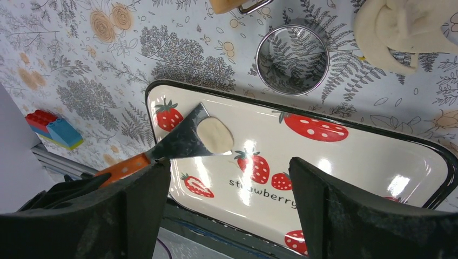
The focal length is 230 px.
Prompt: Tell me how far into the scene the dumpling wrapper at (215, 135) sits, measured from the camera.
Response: 32.3 centimeters

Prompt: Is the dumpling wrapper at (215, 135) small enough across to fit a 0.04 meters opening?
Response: no

